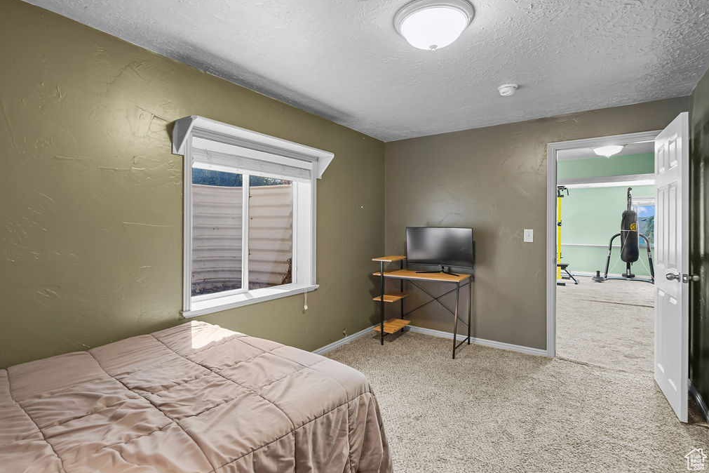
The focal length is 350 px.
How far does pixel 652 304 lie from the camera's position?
5.64m

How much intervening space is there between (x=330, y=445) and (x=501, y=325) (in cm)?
293

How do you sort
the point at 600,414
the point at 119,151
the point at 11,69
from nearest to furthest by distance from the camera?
the point at 11,69 < the point at 119,151 < the point at 600,414

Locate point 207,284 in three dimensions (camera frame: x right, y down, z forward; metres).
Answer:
(-1.38, 0.45, 3.28)

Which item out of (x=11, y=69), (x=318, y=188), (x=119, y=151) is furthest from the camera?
(x=318, y=188)

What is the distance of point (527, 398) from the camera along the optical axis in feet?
8.77

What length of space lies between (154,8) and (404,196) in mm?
3160

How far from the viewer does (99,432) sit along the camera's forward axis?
46.0 inches

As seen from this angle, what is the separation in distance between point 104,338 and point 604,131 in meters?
4.27

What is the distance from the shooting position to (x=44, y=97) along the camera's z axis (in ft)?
5.88

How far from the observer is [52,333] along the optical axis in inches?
72.4

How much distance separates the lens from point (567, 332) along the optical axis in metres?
4.39

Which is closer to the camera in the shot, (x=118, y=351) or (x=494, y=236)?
(x=118, y=351)

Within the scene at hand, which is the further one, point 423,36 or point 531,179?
point 531,179

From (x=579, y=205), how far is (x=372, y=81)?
8357 mm

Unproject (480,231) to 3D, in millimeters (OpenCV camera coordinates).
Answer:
(1401, -60, 3930)

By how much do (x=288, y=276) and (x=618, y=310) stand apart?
202 inches

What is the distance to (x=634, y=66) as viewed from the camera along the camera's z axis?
7.90 ft

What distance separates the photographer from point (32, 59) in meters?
1.76

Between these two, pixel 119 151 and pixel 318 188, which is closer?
pixel 119 151

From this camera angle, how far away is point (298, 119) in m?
3.23

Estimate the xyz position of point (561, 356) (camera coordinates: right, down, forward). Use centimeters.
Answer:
(209, 121, 356)

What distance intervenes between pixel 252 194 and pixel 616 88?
10.6 ft
